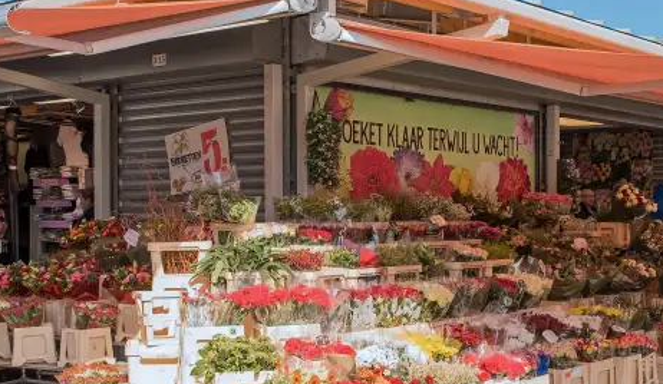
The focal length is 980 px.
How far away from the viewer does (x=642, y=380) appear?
8.43m

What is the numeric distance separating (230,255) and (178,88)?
2.99m

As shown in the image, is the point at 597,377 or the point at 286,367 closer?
the point at 286,367

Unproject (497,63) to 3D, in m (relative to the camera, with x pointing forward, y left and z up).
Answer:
(7.55, -1.27, 0.98)

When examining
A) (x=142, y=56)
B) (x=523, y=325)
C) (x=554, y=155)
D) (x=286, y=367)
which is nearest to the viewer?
(x=286, y=367)

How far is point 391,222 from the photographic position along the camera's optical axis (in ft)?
28.1

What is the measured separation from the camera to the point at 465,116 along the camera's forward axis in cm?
1099

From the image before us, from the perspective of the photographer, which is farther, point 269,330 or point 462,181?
point 462,181

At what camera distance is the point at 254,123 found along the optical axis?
8.94 metres

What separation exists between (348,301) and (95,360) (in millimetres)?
2232

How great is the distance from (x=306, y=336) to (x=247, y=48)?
2888 mm

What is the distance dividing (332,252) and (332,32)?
2363 mm

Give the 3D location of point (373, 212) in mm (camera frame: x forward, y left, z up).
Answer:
(8521, -370, -184)

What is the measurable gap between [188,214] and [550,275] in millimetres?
3669

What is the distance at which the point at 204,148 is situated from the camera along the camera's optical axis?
30.7 feet

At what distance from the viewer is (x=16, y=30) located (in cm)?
627

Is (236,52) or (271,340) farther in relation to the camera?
(236,52)

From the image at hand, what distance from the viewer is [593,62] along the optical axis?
685 cm

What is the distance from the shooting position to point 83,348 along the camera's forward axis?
26.7 feet

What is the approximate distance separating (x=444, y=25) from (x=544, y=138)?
13.2 ft

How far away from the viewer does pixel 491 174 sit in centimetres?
1134

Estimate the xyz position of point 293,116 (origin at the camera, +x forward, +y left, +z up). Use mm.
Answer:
(8771, 336, 664)

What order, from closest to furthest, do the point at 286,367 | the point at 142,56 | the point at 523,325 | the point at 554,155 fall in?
the point at 286,367 → the point at 523,325 → the point at 142,56 → the point at 554,155
